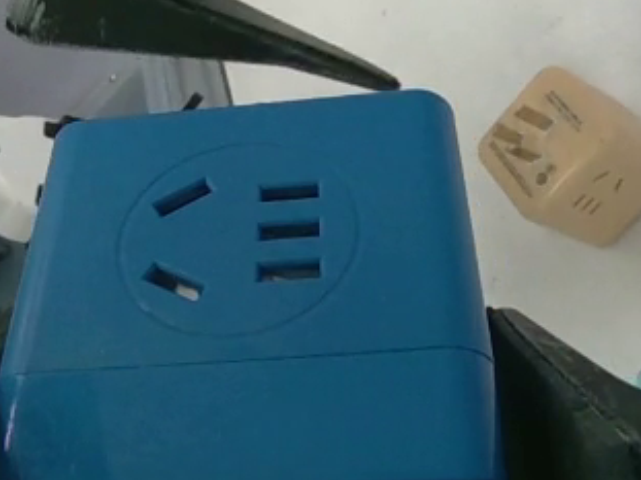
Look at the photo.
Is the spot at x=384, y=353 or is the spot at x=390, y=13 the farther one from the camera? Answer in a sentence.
The more distant is the spot at x=390, y=13.

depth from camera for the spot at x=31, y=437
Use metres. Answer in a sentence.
That's 0.099 meters.

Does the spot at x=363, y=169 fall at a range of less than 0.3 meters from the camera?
Yes

